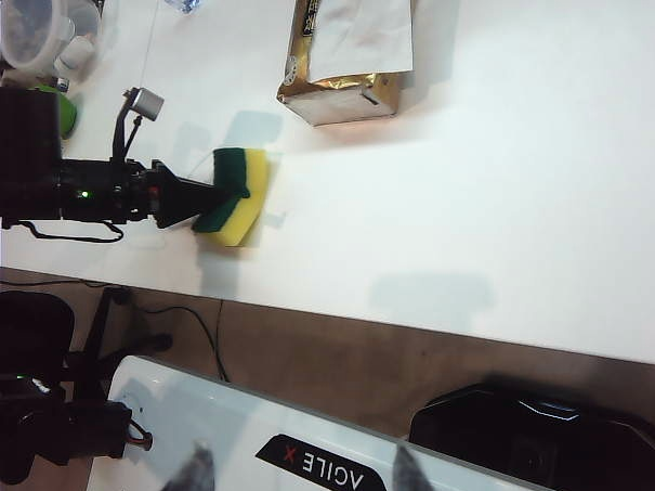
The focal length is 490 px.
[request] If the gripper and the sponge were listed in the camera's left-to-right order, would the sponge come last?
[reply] no
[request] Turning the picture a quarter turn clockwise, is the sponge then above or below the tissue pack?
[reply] above
